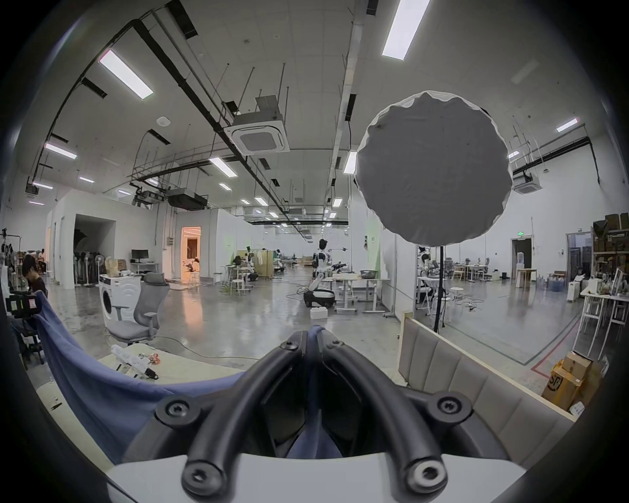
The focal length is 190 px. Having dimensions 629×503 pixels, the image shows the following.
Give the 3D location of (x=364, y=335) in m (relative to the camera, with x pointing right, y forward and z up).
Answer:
(0.739, 2.552, -1.245)

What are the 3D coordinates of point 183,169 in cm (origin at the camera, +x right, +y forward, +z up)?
(-388.2, 425.9, 244.8)

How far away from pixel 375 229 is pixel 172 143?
23.899 ft

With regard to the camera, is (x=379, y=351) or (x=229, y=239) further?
(x=229, y=239)

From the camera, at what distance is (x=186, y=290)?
505.2cm

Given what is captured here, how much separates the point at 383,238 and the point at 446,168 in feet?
10.863

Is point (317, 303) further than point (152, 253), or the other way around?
point (152, 253)

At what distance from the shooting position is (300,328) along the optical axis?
114.56 inches

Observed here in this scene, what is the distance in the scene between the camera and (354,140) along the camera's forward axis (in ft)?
17.231

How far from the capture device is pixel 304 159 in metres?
6.653

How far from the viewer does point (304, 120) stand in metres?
4.625

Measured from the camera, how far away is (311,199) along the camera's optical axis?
7435 millimetres

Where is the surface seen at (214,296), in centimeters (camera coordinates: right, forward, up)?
(-282.0, 466.3, -126.1)

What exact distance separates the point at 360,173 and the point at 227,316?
11.535 ft

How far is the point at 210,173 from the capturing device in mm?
6484

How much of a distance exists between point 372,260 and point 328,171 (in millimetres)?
4793

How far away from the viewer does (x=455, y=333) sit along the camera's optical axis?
2.282m

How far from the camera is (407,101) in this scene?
0.559 metres

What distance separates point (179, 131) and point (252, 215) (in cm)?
428.9

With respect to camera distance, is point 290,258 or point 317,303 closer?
point 317,303

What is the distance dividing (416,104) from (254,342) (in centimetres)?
286.2

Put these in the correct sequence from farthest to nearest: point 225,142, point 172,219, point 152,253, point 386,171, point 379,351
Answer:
point 172,219, point 152,253, point 225,142, point 379,351, point 386,171

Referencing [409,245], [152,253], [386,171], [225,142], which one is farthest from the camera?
[152,253]
